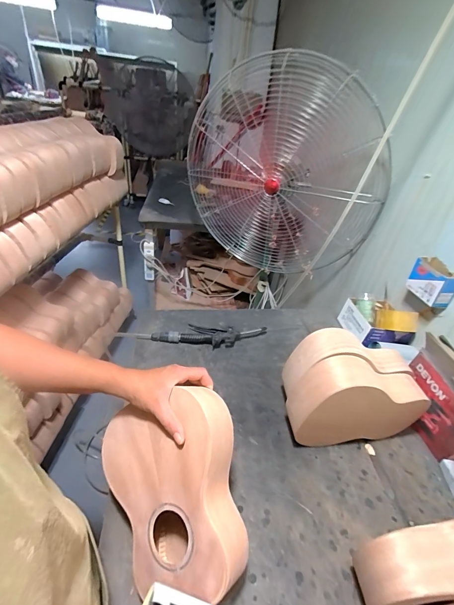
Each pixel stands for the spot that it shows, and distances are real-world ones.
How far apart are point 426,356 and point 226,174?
3.048 feet

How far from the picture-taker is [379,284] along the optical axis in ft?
3.68

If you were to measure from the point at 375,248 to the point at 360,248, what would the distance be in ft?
0.17

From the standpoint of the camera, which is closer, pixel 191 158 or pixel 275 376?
pixel 275 376

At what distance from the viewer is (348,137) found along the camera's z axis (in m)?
0.96

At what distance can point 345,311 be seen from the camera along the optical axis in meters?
0.93

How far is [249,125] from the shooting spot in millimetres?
1048

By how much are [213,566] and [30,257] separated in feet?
2.92

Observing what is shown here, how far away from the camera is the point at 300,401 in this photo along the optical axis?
1.862 feet

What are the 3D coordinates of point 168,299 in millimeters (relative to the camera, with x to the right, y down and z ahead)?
(-412, -23, 2073)

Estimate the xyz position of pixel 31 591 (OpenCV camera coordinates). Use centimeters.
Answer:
(-12.0, 17.8, 18.2)

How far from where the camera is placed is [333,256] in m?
1.19

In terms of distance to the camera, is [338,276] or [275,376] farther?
[338,276]

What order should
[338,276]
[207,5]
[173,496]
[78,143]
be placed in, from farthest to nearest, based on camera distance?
[207,5]
[338,276]
[78,143]
[173,496]

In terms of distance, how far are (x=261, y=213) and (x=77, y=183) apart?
0.69 metres

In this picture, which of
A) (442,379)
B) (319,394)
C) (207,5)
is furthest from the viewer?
(207,5)

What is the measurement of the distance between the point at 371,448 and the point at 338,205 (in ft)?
2.53

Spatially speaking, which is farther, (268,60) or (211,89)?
(211,89)

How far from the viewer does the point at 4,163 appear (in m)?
0.78

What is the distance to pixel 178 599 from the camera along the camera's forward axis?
0.34 m

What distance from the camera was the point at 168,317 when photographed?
89.1 centimetres

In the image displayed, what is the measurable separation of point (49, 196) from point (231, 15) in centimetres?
168.4

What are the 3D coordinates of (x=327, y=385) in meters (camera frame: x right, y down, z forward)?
(0.179, 0.147, 0.527)
